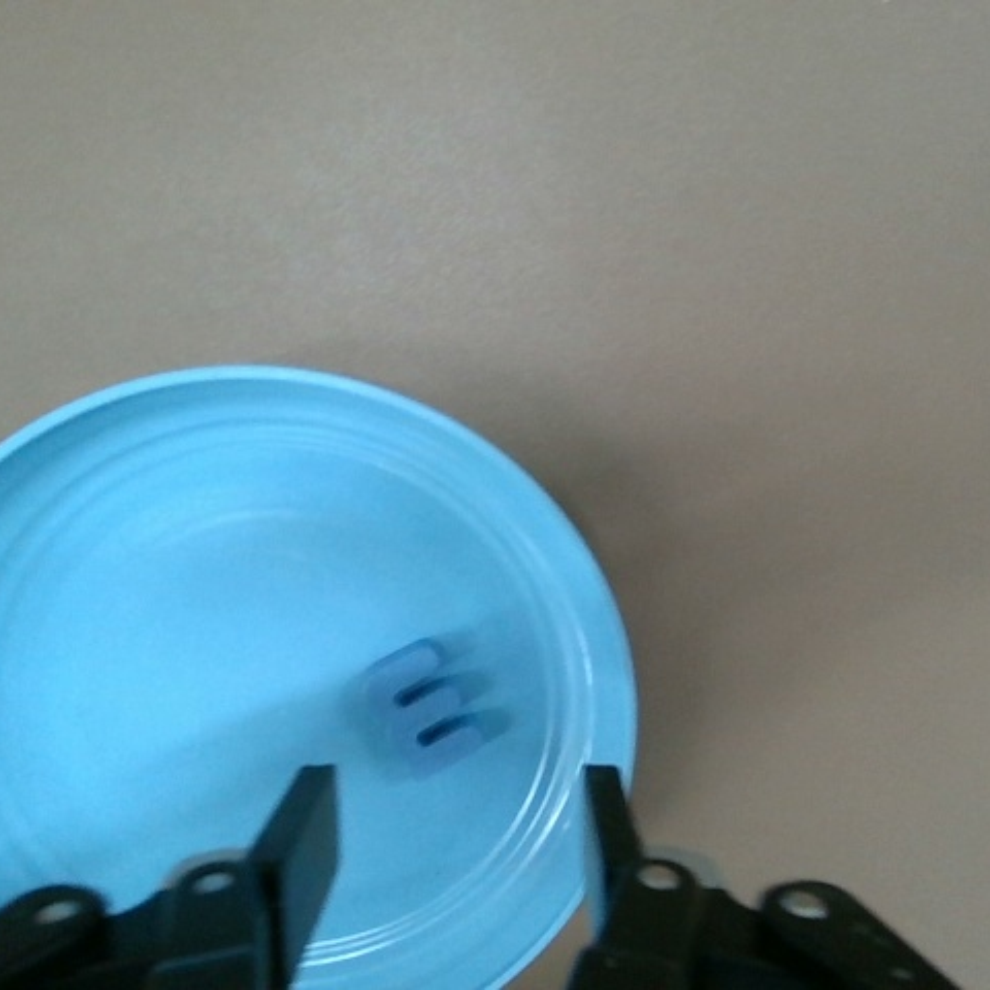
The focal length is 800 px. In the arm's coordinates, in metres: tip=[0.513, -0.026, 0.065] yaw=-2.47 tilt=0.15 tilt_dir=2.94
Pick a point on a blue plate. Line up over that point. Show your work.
Blue plate: at (137, 619)
Where the gripper would land: (449, 675)
Error right in the image: about -0.086 m
Error up in the image: about 0.021 m
Image right, in the arm's axes = (cos(yaw), sin(yaw)) = (cos(-2.47), sin(-2.47)) = (-0.783, -0.622)
Image up, in the arm's axes = (-sin(yaw), cos(yaw)) = (0.622, -0.783)
Move = error right * image right + error up * image up = -0.086 * (-0.783, -0.622) + 0.021 * (0.622, -0.783) = (0.080, 0.037) m
Goal = tip + move = (0.513, -0.026) + (0.080, 0.037) = (0.593, 0.011) m
Length of the move = sqrt(0.080^2 + 0.037^2) = 0.088 m
Lined up to begin with (within 0.02 m)? 0.088 >= 0.02, so no
